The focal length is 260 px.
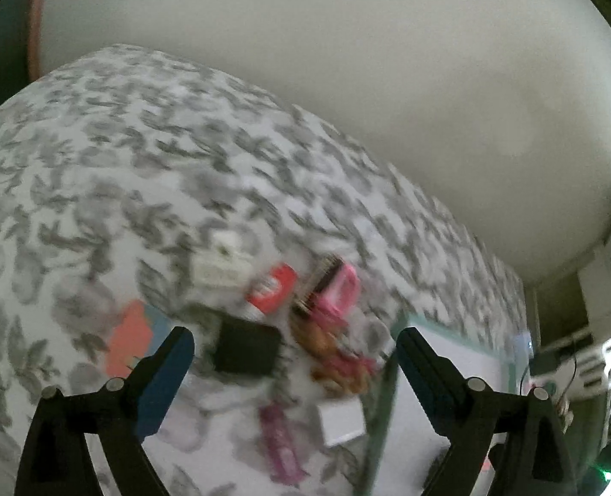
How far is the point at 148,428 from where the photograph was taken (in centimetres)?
5.8

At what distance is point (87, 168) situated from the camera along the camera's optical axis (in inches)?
8.95

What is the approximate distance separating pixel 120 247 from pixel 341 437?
0.269 meters

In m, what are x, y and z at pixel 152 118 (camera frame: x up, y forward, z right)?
(0.198, 0.310, -0.226)

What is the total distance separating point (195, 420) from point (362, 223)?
0.998 ft

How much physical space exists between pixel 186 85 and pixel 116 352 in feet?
1.483

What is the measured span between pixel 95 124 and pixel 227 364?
0.381m

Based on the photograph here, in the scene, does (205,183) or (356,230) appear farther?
(356,230)

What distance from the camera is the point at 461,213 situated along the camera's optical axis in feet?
1.735

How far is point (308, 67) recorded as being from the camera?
1.396 ft

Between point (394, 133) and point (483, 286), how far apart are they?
1.132ft

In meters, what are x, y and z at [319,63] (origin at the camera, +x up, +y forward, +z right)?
(0.355, 0.414, 0.030)

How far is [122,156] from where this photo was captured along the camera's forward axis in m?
0.259

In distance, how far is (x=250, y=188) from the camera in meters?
0.309

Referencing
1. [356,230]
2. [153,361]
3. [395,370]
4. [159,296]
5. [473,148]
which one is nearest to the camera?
[153,361]

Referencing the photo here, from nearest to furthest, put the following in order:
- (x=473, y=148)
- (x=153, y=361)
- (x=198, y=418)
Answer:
(x=153, y=361) → (x=198, y=418) → (x=473, y=148)

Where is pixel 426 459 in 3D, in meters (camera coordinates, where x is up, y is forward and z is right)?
(-0.249, 0.212, 0.148)

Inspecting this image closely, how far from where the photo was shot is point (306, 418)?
0.203 meters

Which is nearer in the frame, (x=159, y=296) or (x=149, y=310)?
(x=149, y=310)

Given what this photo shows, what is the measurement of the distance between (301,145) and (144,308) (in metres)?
0.326

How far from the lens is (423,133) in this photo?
0.447 meters

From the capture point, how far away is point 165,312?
0.665 ft

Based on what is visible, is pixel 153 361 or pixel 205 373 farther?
pixel 205 373
